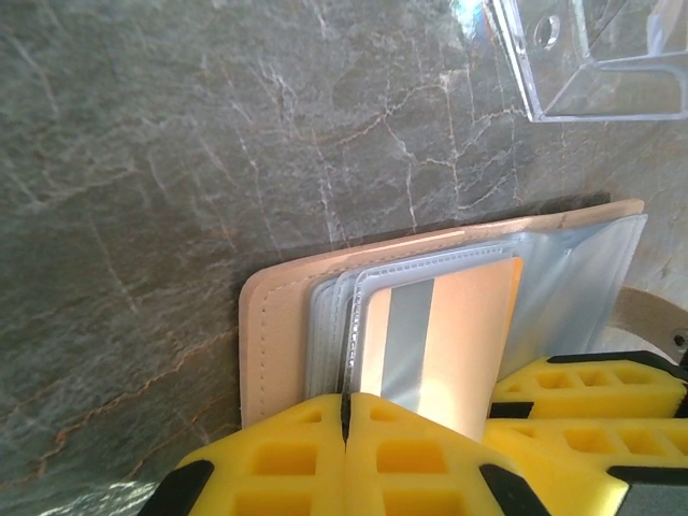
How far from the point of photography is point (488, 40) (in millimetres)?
89

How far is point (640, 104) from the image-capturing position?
143 millimetres

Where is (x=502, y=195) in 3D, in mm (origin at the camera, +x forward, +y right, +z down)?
(113, 44, -17)

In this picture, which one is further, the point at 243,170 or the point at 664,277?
the point at 664,277

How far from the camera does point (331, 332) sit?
0.282 ft

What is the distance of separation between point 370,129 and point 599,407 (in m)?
0.112

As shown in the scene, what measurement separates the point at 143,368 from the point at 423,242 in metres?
0.062

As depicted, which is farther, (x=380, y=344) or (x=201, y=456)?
(x=380, y=344)

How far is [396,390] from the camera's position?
0.337 ft

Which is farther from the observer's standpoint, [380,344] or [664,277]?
[664,277]

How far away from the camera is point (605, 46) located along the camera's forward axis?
0.117 m

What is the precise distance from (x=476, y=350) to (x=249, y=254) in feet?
0.243

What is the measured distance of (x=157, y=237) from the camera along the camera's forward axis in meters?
0.063

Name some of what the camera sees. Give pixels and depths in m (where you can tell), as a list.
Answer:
- grey band (407,342)
- tan cover (274,333): 0.079 m

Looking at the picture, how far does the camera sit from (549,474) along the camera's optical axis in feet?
0.348

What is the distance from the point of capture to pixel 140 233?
6.1 cm

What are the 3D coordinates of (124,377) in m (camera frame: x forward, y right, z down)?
(0.067, -0.035, 0.019)

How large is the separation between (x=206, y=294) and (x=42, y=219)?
0.085 feet
